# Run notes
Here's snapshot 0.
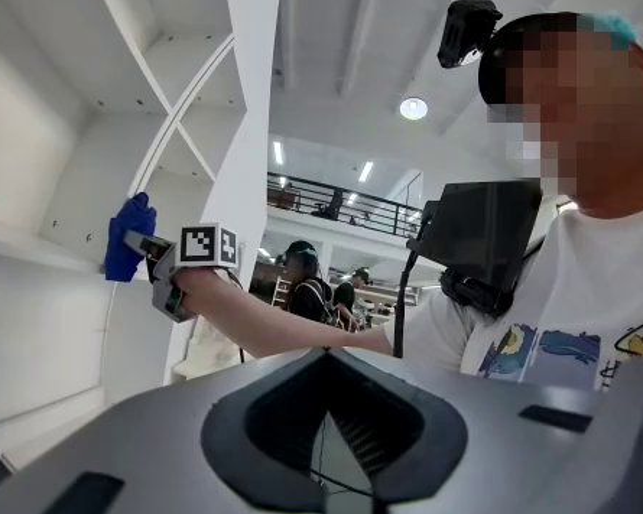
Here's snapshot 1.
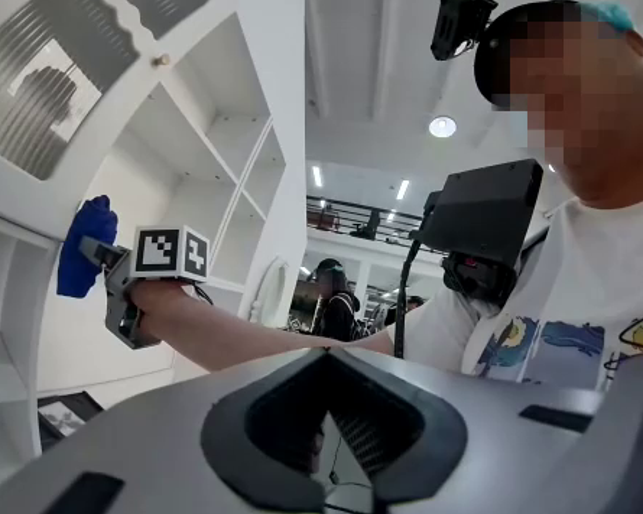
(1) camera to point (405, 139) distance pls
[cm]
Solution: 487.6 centimetres
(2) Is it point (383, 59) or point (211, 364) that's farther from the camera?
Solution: Point (383, 59)
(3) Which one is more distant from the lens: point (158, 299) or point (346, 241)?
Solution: Point (346, 241)
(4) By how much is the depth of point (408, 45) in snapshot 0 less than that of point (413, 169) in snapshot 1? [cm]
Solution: 217.2 centimetres
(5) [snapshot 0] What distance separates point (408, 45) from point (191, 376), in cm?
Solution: 547.0 centimetres
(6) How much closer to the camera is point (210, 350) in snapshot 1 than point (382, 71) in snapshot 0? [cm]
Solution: 333.5 centimetres
